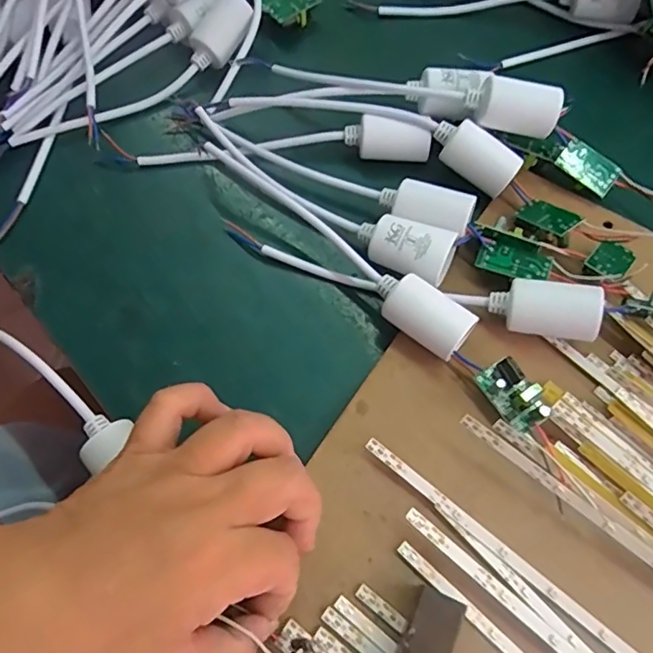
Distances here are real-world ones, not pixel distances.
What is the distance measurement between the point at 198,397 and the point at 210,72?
0.254 m

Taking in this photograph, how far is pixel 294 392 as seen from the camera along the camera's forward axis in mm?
289

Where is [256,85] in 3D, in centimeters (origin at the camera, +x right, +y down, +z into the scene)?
(-4.8, -16.4, 37.1)

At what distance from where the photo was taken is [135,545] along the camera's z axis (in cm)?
19.1

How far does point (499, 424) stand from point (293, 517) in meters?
0.107

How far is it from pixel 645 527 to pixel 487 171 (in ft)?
0.663

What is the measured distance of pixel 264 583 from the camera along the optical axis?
20.4cm

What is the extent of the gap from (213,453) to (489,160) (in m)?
0.225

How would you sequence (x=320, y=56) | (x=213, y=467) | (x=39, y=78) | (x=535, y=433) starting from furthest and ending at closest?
(x=320, y=56) → (x=39, y=78) → (x=535, y=433) → (x=213, y=467)

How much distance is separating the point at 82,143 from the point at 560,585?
1.218 feet

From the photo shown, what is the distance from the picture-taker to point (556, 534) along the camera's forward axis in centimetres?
25.1

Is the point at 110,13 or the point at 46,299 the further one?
the point at 110,13

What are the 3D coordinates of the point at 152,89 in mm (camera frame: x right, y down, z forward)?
(-119, -162, 372)

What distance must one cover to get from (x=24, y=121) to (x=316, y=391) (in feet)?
0.861

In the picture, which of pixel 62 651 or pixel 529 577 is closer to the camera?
pixel 62 651

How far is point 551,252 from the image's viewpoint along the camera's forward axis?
0.300 meters

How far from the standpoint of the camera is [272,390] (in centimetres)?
29.0

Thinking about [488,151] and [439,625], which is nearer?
[439,625]

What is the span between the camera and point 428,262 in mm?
291

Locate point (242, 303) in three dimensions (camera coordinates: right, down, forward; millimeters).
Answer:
(-48, -13, 308)

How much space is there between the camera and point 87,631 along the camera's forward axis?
0.174 meters

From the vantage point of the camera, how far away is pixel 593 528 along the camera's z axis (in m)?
0.253

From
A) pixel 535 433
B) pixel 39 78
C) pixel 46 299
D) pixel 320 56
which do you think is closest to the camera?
pixel 535 433
